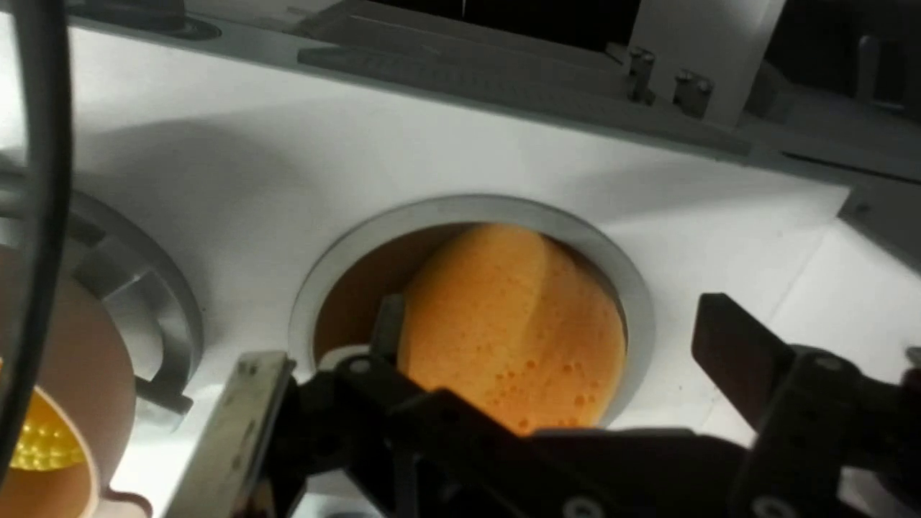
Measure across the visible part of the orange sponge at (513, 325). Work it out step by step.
Real span ≈ 9.9 cm
Edge pixels: (413, 276), (620, 378)
Span in pixels = √((620 − 413)² + (378 − 276)²) = 231 px
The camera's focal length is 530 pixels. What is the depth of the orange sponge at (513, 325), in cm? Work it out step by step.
Depth = focal length × real span ÷ span in pixels = 530 × 9.9 ÷ 231 = 22.7 cm
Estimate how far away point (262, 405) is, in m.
0.099
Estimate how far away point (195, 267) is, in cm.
22.4
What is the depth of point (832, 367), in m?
0.114
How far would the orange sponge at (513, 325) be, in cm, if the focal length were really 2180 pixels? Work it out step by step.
Depth = focal length × real span ÷ span in pixels = 2180 × 9.9 ÷ 231 = 93.4 cm
